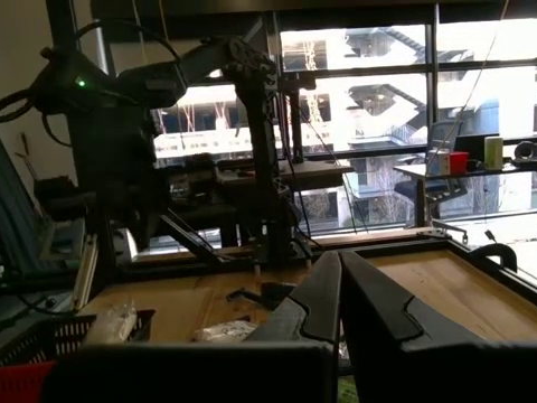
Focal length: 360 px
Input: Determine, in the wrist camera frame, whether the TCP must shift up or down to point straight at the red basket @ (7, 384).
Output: down
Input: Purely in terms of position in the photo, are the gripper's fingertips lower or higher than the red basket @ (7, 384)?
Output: higher
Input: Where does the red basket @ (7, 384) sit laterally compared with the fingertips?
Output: left: 12.3 in
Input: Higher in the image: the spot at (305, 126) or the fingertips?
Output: the spot at (305, 126)
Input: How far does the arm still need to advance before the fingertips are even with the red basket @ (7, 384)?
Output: 6.9 in
